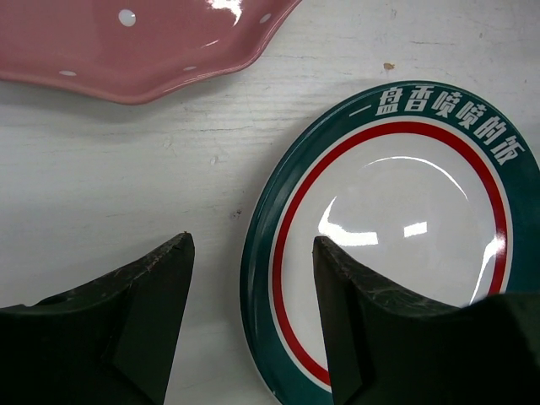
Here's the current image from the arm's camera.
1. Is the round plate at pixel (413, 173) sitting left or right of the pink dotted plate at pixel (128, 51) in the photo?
right
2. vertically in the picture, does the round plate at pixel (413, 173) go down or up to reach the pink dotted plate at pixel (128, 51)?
up
